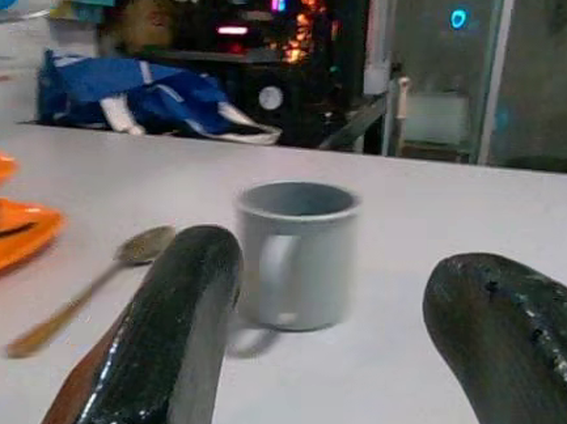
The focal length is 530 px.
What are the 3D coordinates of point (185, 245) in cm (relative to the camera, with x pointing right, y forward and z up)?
(-1.6, 8.9, -0.6)

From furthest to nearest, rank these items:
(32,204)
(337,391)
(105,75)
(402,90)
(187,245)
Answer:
(402,90), (105,75), (32,204), (337,391), (187,245)

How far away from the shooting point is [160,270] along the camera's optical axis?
0.260 ft

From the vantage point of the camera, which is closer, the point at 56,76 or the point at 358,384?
the point at 358,384

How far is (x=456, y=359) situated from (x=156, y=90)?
1057 millimetres

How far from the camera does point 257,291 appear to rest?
0.329 metres

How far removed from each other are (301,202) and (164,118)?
0.758 m

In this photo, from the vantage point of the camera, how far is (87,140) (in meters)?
0.887

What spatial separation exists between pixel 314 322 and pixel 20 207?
0.331 m

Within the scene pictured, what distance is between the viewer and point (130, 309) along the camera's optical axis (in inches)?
2.76

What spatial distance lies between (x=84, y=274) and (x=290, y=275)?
0.179 meters

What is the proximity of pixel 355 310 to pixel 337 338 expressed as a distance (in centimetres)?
3.7

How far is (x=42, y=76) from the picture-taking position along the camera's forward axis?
1.161 m

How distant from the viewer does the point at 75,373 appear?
6.2 cm

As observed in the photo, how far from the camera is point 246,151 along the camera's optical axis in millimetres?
835

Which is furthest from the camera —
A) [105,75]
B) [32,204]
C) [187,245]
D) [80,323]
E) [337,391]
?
[105,75]

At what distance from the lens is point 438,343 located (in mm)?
102

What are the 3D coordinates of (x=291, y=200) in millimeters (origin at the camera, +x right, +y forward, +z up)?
(6, 393, 8)

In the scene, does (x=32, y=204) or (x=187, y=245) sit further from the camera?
(x=32, y=204)

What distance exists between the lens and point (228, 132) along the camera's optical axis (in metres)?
1.111

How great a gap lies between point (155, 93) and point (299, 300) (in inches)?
33.34

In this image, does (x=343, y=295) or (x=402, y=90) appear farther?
(x=402, y=90)

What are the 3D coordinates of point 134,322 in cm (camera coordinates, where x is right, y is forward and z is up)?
(-1.9, 6.7, -1.4)
